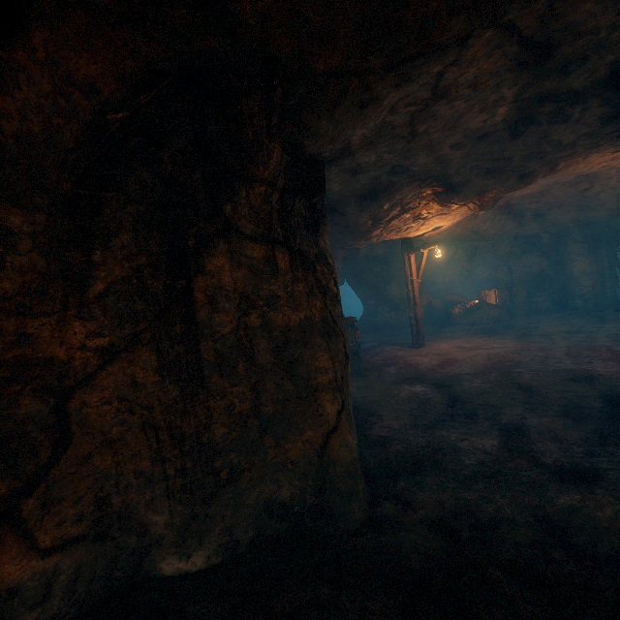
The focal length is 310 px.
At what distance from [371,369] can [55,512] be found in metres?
8.80

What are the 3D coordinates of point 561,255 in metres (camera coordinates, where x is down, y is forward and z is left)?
(-3.56, 20.17, -16.36)

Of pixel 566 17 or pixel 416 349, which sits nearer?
pixel 566 17

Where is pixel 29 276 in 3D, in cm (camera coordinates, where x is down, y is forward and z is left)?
(-24, 220, 199)

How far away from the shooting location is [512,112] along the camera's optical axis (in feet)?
17.2

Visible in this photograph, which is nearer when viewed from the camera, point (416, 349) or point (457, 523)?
point (457, 523)

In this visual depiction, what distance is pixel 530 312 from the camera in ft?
64.7

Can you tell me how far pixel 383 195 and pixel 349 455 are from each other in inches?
264

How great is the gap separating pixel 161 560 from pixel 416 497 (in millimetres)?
2824

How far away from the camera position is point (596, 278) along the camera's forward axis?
61.7 ft

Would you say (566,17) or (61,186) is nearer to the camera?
(61,186)

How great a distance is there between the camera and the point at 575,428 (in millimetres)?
4883

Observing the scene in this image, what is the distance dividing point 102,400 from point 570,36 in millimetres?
6410

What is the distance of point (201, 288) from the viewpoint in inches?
123

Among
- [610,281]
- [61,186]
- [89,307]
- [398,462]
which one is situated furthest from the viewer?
[610,281]

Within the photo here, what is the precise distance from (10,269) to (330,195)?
6894 millimetres

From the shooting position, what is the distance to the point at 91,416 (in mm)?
2619

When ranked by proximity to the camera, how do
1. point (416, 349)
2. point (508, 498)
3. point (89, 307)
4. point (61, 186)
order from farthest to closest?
point (416, 349) → point (508, 498) → point (89, 307) → point (61, 186)

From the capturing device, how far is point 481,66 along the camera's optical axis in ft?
13.0

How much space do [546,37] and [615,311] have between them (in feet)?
57.8

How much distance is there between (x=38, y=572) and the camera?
2.46 meters

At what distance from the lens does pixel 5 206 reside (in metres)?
2.01

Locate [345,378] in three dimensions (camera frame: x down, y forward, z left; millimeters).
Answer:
(942, 4277, -488)
